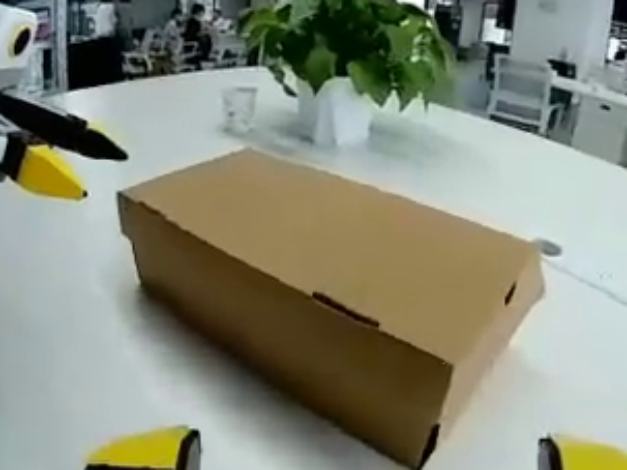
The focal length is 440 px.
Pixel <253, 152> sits 43.0 cm from the camera.
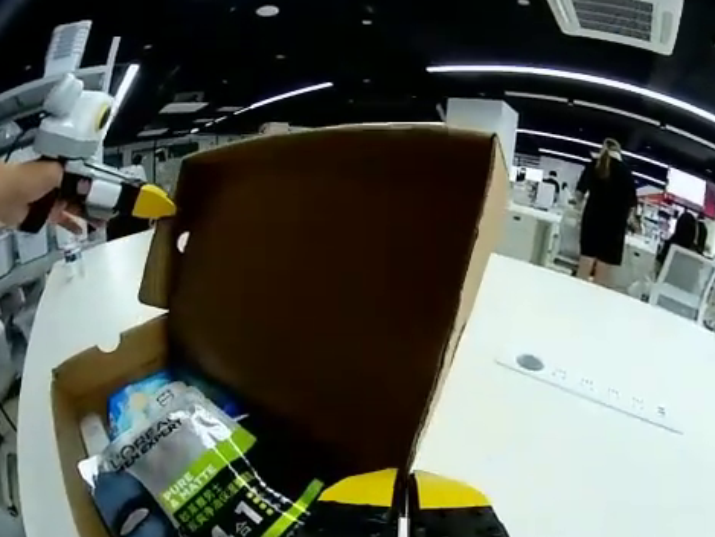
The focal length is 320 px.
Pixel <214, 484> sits 13.6 cm from the camera.
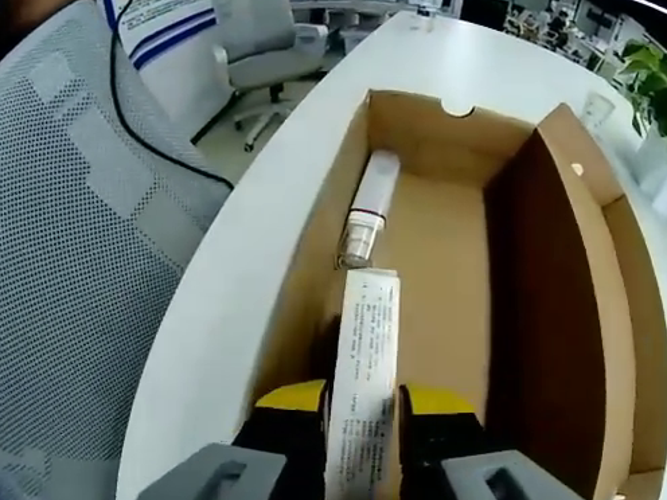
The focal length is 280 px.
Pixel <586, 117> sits 35.1 cm from the camera.
